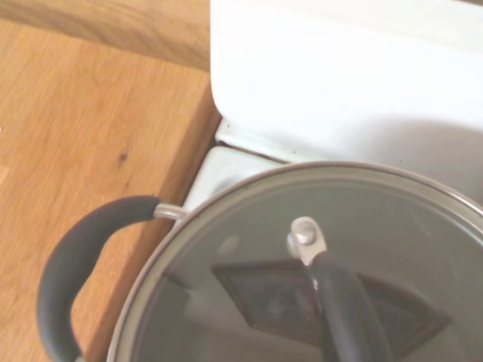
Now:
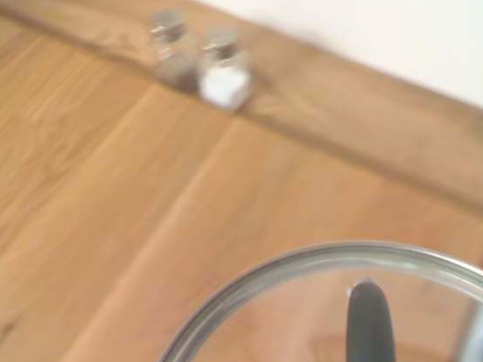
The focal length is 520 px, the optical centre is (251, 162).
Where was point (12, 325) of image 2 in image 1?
out of view
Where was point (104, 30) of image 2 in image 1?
out of view
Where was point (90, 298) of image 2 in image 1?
out of view
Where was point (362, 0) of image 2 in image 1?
out of view
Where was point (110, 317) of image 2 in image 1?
out of view
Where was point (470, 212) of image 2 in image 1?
[190, 65]
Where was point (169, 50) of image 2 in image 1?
out of view
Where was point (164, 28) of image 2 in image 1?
out of view
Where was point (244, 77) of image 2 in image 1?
out of view
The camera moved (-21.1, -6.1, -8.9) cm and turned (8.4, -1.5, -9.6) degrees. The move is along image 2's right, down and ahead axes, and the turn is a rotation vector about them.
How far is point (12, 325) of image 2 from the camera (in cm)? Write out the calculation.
Match in image 1: out of view, so can't triangulate
Depth ≈ 42.2 cm
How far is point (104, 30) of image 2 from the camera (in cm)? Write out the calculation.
Match in image 1: out of view, so can't triangulate
Depth ≈ 60.6 cm
